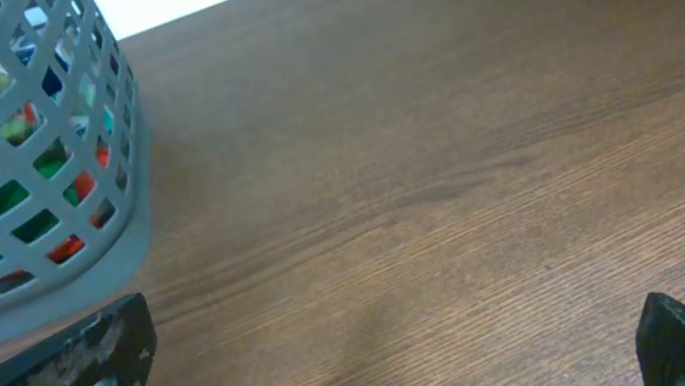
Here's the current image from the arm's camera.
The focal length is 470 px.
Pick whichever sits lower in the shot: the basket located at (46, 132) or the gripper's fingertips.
The gripper's fingertips.
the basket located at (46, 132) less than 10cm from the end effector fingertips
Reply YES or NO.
NO.
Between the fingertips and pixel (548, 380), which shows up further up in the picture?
The fingertips.
